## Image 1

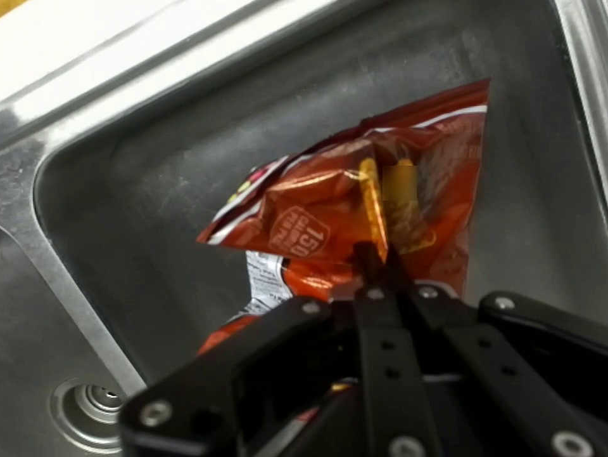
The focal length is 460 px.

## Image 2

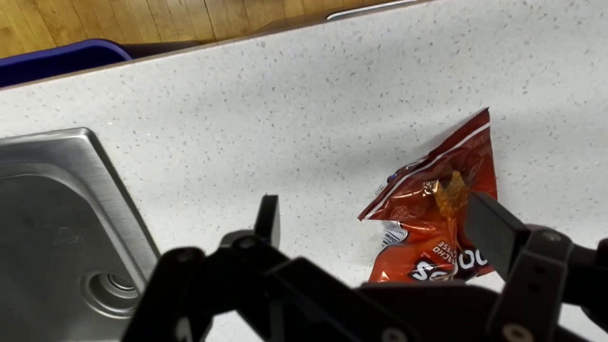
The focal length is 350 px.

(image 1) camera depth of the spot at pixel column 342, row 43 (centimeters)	38
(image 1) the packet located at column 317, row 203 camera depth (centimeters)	16
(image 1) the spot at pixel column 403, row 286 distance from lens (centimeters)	13
